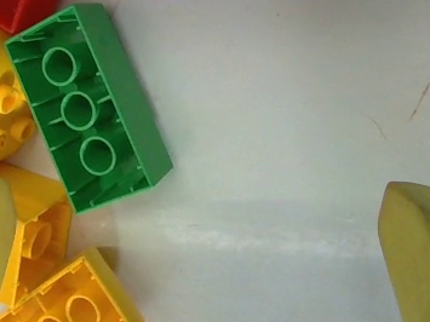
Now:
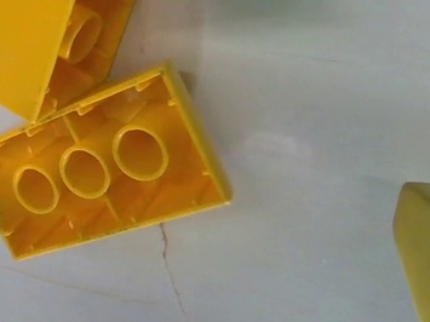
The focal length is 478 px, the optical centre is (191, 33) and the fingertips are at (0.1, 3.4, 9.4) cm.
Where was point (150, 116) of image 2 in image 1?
[85, 287]
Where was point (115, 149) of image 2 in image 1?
[67, 313]
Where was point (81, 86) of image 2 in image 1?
[45, 271]
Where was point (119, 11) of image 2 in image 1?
[62, 215]
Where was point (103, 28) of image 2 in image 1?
[54, 228]
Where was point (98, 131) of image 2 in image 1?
[61, 299]
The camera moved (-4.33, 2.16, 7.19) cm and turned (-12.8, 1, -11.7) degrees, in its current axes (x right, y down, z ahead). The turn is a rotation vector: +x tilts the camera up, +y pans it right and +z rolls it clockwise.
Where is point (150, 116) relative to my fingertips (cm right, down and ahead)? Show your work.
Same point in image 1: (85, 287)
Lens distortion: small
Without the rotation = (85, 287) rotated by (12.8, -1, 11.7) degrees = (50, 140)
Disparity in x = 50 - 150 = -100 px
Pixels from centre = 50 - 191 = -141 px
Depth = (focal length × move right - pixels from centre × move ahead) / disparity = (478 × (-4.33) - (-141) × 7.19) / (-100) = (-2069.74 - (-1013.79)) / (-100) = -1055.95 / (-100) = 10.6 cm
Right of the camera = (x - centre x) × depth / focal length = (150 - 191) × 10.6 / 478 = -0.9 cm
Down from the camera = (y - centre y) × depth / focal length = (116 - 33) × 10.6 / 478 = 1.8 cm
From the fingertips = (right, down, depth) - fingertips = (-0.9, 1.8, 10.6) - (0.1, 3.4, 9.4) = (-1.0, -1.6, 1.2) cm
Would the fingertips close on that exact spot? no
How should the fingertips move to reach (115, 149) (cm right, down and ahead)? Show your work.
Same point in image 1: (67, 313)
Lens distortion: small
Without the rotation = (67, 313) rotated by (12.8, -1, 11.7) degrees = (30, 158)
Disparity in x = 30 - 115 = -85 px
Pixels from centre = 30 - 191 = -161 px
Depth = (focal length × move right - pixels from centre × move ahead) / disparity = (478 × (-4.33) - (-161) × 7.19) / (-85) = (-2069.74 - (-1157.59)) / (-85) = -912.15 / (-85) = 10.7 cm
Right of the camera = (x - centre x) × depth / focal length = (115 - 191) × 10.7 / 478 = -1.7 cm
Down from the camera = (y - centre y) × depth / focal length = (149 - 33) × 10.7 / 478 = 2.6 cm
From the fingertips = (right, down, depth) - fingertips = (-1.7, 2.6, 10.7) - (0.1, 3.4, 9.4) = (-1.8, -0.8, 1.3) cm
Would the fingertips close on that exact spot? maybe
